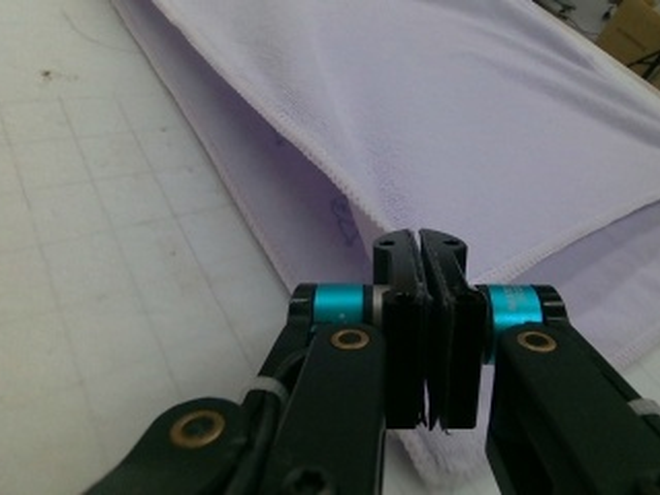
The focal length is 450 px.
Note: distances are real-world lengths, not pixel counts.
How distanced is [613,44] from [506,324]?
10.139ft

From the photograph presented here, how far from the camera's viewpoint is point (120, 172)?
16.8cm

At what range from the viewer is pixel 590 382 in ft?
0.19

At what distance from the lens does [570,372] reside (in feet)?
0.20

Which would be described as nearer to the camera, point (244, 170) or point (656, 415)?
point (656, 415)

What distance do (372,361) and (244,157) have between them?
13.5cm

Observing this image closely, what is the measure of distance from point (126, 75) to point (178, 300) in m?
0.12

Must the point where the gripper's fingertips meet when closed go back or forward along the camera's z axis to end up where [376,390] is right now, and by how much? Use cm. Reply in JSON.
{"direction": "back", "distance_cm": 5.3}

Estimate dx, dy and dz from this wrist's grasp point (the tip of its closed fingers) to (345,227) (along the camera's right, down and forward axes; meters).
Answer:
(-0.014, -0.015, 0.059)

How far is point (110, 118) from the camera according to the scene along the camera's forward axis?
0.18 m

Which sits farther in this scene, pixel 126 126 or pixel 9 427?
pixel 126 126

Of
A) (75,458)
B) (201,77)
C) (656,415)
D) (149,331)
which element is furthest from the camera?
(201,77)

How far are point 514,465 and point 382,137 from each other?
0.526ft

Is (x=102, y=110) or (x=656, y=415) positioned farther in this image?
(x=102, y=110)

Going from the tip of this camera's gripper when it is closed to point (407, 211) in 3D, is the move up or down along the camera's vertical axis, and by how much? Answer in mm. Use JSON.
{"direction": "up", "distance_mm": 22}

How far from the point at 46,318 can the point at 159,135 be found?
0.09 m

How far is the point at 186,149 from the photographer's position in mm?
184

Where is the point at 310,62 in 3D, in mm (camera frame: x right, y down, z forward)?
(-9, -90, 219)

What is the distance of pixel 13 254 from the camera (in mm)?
137

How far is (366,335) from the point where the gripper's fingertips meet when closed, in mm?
43

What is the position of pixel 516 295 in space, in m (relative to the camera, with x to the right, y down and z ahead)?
(0.035, 0.009, 0.081)

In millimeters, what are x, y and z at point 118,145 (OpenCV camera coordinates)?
(-79, -39, 176)

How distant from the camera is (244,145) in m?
0.19

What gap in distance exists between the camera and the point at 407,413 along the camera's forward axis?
0.260 feet

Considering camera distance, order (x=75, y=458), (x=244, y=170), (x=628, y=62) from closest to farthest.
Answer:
(x=75, y=458) → (x=244, y=170) → (x=628, y=62)

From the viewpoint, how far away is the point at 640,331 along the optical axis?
182mm
